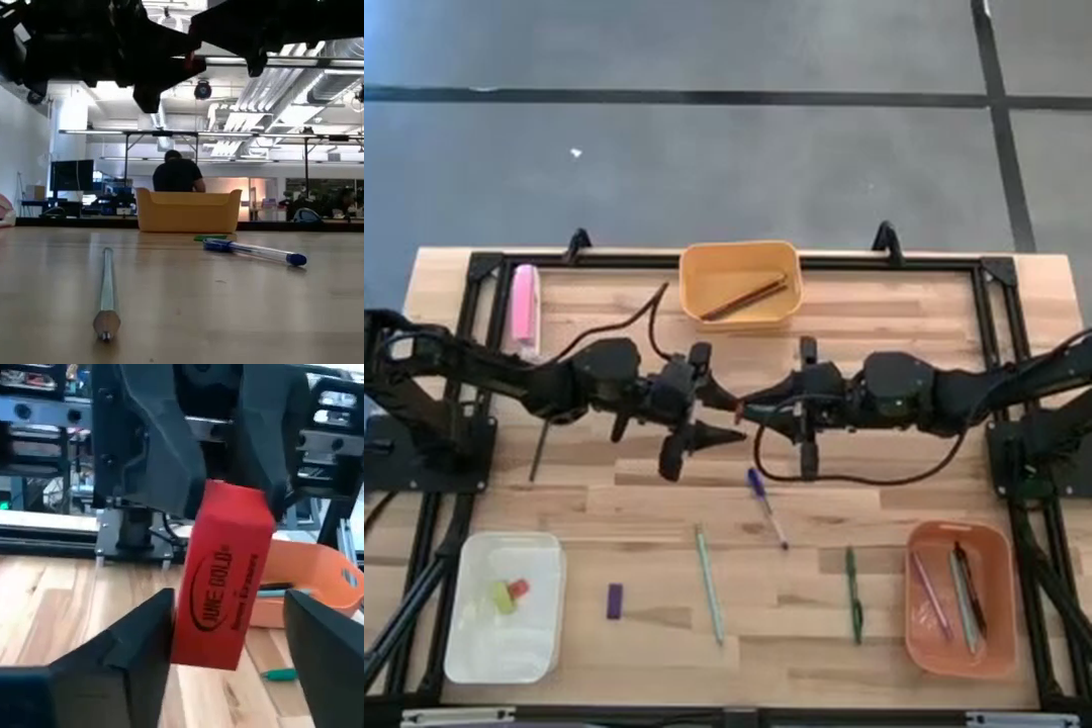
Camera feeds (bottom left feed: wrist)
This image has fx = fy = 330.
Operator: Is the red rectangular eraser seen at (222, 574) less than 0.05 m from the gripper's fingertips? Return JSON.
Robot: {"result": true}
